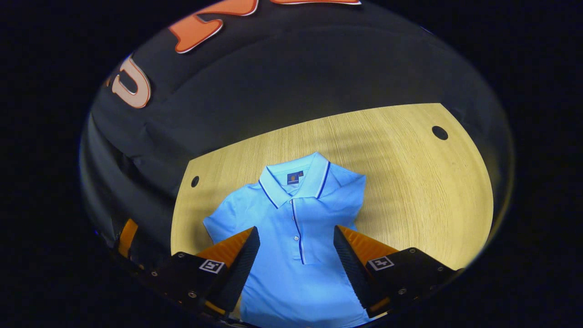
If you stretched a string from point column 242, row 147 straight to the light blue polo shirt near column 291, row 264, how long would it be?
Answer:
Approximately 44 cm.
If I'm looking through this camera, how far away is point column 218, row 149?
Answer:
Approximately 54 cm.
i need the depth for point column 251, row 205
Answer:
Approximately 34 cm.
